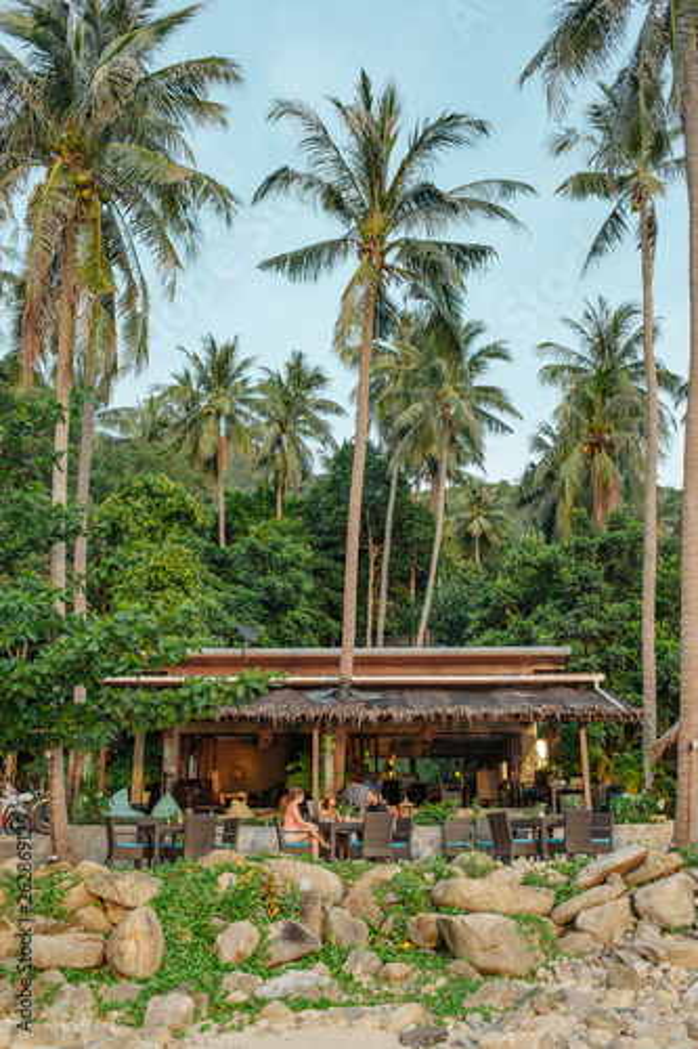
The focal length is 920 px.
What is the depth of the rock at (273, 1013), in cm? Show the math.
Opposite edges: (256, 1013), (295, 1019)
Real size ≈ 33.0 cm
Apparent size = √((295 − 256)² + (1019 − 1013)²) = 39 px
Distance = focal length × real size / apparent size = 920 × 33.0 / 39 = 778.5 cm
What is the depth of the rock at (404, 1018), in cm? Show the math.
Opposite edges: (383, 1027), (423, 1007)
Real size ≈ 36.9 cm
Apparent size = √((423 − 383)² + (1027 − 1007)²) = 45 px
Distance = focal length × real size / apparent size = 920 × 36.9 / 45 = 754.4 cm
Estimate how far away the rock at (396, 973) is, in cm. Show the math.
Opposite edges: (377, 973), (414, 974)
Real size ≈ 34.0 cm
Apparent size = √((414 − 377)² + (974 − 973)²) = 37 px
Distance = focal length × real size / apparent size = 920 × 34.0 / 37 = 845.4 cm
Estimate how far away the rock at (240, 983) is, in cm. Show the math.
Opposite edges: (221, 980), (262, 984)
Real size ≈ 36.7 cm
Apparent size = √((262 − 221)² + (984 − 980)²) = 41 px
Distance = focal length × real size / apparent size = 920 × 36.7 / 41 = 823.5 cm
